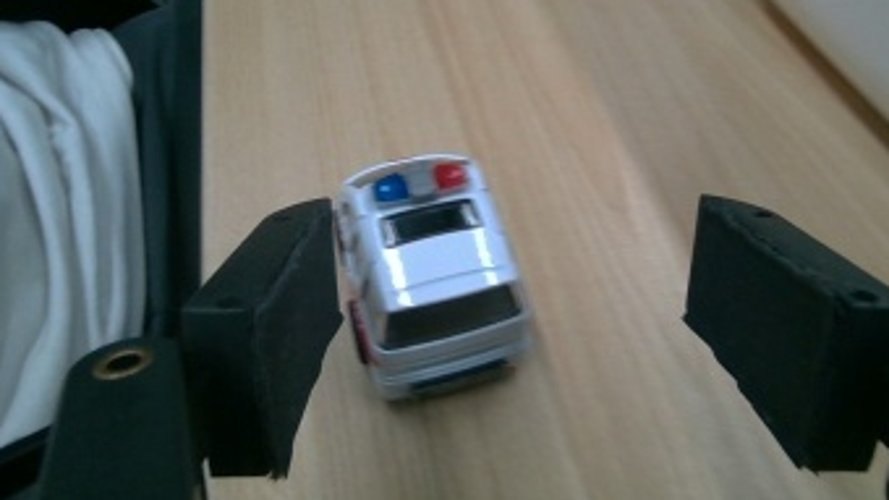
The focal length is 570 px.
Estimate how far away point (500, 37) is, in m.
0.216
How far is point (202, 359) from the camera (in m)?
0.065
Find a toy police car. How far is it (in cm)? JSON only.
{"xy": [440, 315], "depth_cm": 11.5}
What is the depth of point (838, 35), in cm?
19.4
